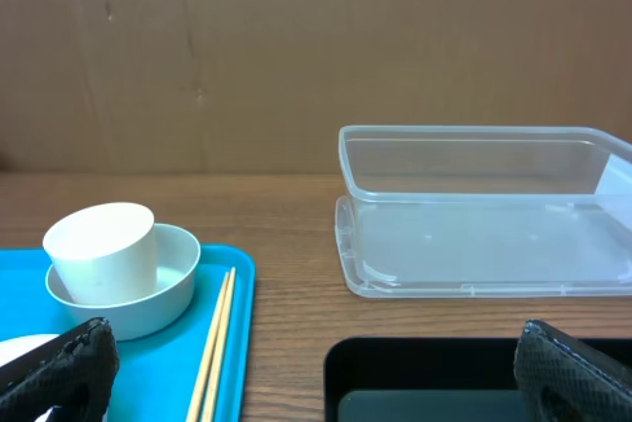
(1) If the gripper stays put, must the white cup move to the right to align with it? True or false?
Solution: True.
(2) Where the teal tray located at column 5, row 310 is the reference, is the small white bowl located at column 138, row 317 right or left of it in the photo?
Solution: Right.
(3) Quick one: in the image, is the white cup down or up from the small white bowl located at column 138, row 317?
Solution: Up.
